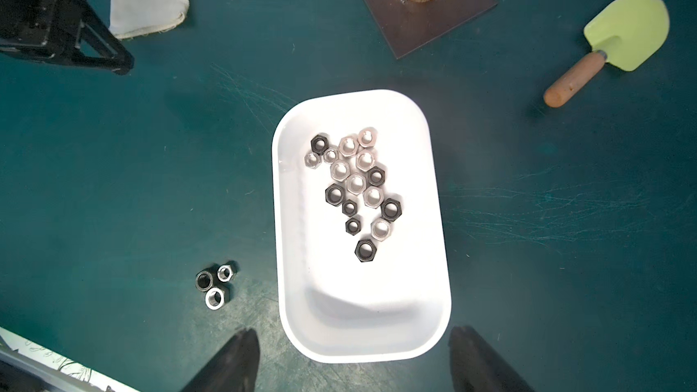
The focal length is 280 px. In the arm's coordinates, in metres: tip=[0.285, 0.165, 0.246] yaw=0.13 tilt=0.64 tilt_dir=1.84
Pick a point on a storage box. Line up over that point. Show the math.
Storage box: at (363, 343)
Spot straight below the gripper: (368, 280)
Error right in the image ≈ -0.004 m
Error up in the image ≈ -0.054 m
Image right, in the arm's axes = (cos(yaw), sin(yaw)) = (cos(0.13), sin(0.13)) = (0.992, 0.130)
Image up, in the arm's axes = (-sin(yaw), cos(yaw)) = (-0.130, 0.992)
Move = error right × image right + error up × image up = -0.004 × (0.992, 0.130) + (-0.054) × (-0.130, 0.992) = (0.003, -0.054) m
Goal = tip + move = (0.285, 0.165) + (0.003, -0.054) = (0.288, 0.111) m
Distance to move = √(0.003² + (-0.054)²) = 0.054 m
Already lined up (within 0.02 m)? 0.054 ≥ 0.02, so no
